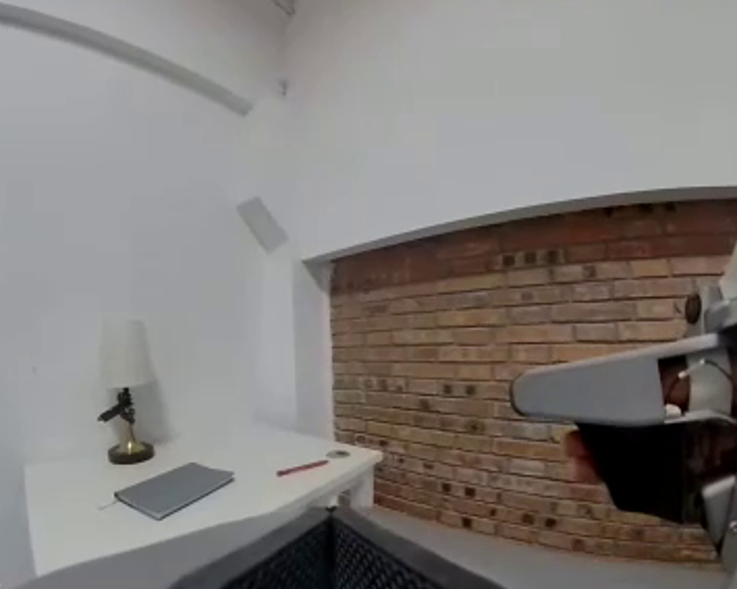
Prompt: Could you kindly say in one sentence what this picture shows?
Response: It shows a robot or hand-held gripper's view of a tidy white desk beside a brick wall.

Prompt: What's the 3D distance the spot at pixel (416, 339) to the white counter at (82, 527)? Report lengths in mm. Answer in a sentence.
Response: They're about 1120 millimeters apart.

Prompt: distance from the small lamp at (125, 415) to the thin red pen at (306, 465)? Report lengths in mm. Tell me briefly.
Response: Somewhere around 541 millimeters.

Prompt: Next: the thin red pen at (306, 465) or the dark grey notebook at (173, 490), which is closer to the camera? Tell me briefly.
Response: The dark grey notebook.

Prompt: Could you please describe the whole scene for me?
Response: A white desk stands in the corner of a white-walled room, holding a lamp with a white shade, a grey notebook and a thin red pen-like object. To the right is a recessed brick wall, with part of a grey and black gripper in front of it. The dark rim of a mesh-like container shows at the bottom edge.

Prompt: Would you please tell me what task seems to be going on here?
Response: The gripper isn't clearly handling anything on the desk, so no particular task is evident.

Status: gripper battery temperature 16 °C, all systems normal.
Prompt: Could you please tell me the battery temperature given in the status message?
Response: It is 16 °C.

